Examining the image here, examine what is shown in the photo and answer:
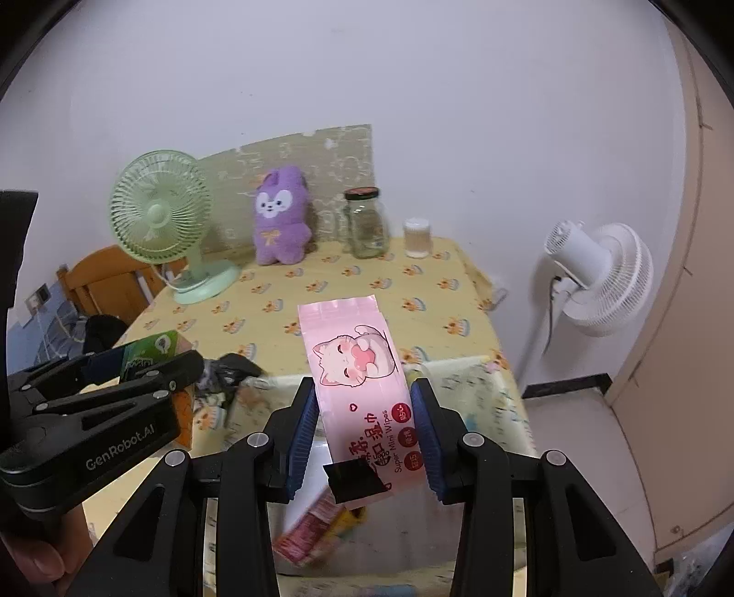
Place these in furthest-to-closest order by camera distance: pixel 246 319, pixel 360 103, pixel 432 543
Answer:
pixel 360 103 > pixel 246 319 > pixel 432 543

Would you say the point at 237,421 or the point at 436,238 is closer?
the point at 237,421

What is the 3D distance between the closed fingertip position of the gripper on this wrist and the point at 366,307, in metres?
0.040

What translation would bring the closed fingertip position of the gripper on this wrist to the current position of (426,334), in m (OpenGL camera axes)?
(0.081, 0.010, -0.244)

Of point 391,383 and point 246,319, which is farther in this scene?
point 246,319

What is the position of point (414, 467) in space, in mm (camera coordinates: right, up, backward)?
(20, -61, -101)

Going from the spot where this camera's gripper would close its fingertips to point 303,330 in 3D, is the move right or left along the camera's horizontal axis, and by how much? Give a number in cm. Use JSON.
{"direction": "left", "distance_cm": 2.8}

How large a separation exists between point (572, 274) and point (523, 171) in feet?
0.881

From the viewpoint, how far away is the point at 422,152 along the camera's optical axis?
54.2 centimetres

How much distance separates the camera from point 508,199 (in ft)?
1.908

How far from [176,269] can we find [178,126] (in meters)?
0.423

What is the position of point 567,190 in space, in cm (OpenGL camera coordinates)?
(52.1, 31.9, -53.8)

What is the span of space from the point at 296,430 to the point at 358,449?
0.100ft

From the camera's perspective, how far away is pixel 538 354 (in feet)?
2.156

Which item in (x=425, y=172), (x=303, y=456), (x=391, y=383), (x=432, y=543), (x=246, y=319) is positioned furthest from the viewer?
(x=425, y=172)

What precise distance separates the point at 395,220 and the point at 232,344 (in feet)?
1.494

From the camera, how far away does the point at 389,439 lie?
104mm

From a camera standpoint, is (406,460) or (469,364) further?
(469,364)

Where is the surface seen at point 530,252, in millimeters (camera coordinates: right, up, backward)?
(443, 167, -653)

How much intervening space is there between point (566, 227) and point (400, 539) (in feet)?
2.020

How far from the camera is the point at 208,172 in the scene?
576 mm

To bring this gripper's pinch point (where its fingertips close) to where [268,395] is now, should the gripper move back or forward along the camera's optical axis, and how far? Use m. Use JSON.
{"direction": "forward", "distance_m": 0.075}

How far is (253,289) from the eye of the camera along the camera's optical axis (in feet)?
1.730

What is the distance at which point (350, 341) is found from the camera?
4.72 inches

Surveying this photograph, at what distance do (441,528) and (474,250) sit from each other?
637 mm

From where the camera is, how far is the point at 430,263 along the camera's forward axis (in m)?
0.537

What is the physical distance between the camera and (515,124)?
470 millimetres
